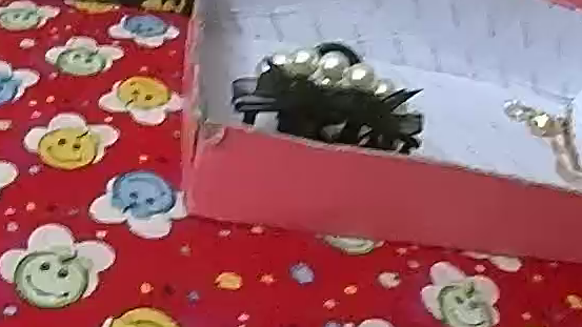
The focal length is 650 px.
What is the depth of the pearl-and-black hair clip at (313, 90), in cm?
29.0
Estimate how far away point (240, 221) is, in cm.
25.9
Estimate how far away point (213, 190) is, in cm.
24.6
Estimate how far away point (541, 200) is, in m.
0.258
